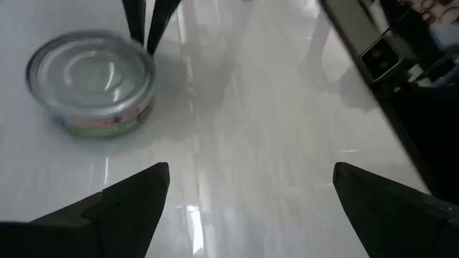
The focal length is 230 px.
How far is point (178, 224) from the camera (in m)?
0.167
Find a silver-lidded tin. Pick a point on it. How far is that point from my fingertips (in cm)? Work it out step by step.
Where the fingertips would meet: pixel (253, 172), depth ≈ 11.0 cm
Silver-lidded tin: pixel (92, 85), depth ≈ 16.8 cm
Ahead = object depth − fingertip depth = 16.8 − 11.0 = 5.8 cm
Right of the fingertips ≈ -11.2 cm
Down from the fingertips ≈ -5.3 cm
Total distance = √(ahead² + right² + down²) = √(5.8² + (-11.2)² + (-5.3)²) = 13.7 cm
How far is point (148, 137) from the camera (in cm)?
19.2
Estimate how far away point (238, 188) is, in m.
0.191
